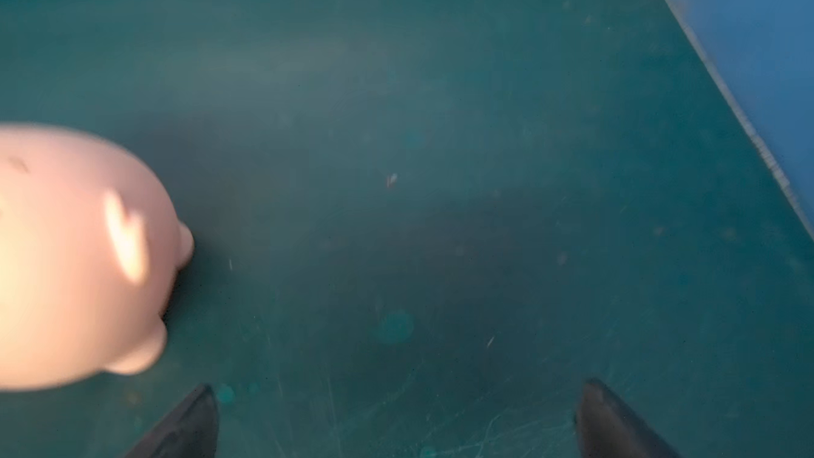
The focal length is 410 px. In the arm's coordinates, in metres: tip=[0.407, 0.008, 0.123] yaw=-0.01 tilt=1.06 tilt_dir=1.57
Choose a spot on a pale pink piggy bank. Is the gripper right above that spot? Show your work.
Pale pink piggy bank: at (0, 243)
Where the gripper would land: (391, 450)
Error right in the picture ~ -0.133 m
Error up in the picture ~ 0.051 m
Picture right, in the arm's axes = (cos(yaw), sin(yaw)) = (cos(-0.01), sin(-0.01)) = (1.000, -0.010)
Picture up, in the arm's axes = (-sin(yaw), cos(yaw)) = (0.010, 1.000)
Move = error right * picture right + error up * picture up = -0.133 * (1.000, -0.010) + 0.051 * (0.010, 1.000) = (-0.132, 0.052) m
New position = tip + move = (0.407, 0.008) + (-0.132, 0.052) = (0.275, 0.060) m
Length of the move = sqrt((-0.132)**2 + 0.052**2) = 0.142 m
Lined up (within 0.02 m)? 0.142 >= 0.02, so no
